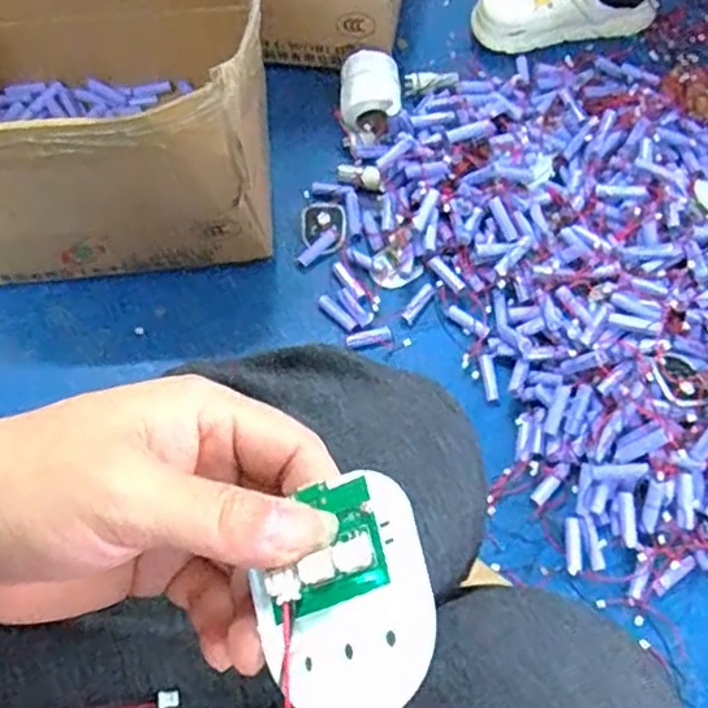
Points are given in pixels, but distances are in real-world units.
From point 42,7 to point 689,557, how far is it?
2.902 feet

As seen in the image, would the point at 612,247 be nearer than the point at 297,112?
Yes

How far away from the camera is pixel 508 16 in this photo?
924mm

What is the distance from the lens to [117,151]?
24.01 inches

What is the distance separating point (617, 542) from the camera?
2.291 ft

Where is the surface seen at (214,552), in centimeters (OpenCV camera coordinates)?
(-3.4, 4.9, 18.4)

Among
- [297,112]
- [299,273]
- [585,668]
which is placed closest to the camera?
[585,668]

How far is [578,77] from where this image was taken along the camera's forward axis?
90.3cm

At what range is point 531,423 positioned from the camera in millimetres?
747

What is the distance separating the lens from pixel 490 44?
947 millimetres

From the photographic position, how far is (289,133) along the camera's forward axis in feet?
3.053

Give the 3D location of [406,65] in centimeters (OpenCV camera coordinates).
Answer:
(6.7, -36.9, 92.6)

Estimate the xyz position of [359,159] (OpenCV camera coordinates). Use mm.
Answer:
(7, -231, 865)

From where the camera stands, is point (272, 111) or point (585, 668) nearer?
point (585, 668)

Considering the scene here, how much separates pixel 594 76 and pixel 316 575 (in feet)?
2.891

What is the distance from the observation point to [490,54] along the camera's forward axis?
961 mm

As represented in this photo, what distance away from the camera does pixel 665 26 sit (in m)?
0.961

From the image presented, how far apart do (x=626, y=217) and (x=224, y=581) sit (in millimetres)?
682

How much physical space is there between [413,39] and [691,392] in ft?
1.847

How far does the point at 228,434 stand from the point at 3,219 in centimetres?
58.5

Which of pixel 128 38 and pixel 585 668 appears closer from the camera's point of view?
pixel 585 668

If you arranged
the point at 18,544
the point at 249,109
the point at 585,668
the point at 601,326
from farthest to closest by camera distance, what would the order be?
the point at 601,326 > the point at 249,109 > the point at 585,668 > the point at 18,544

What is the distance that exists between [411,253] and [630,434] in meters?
0.291
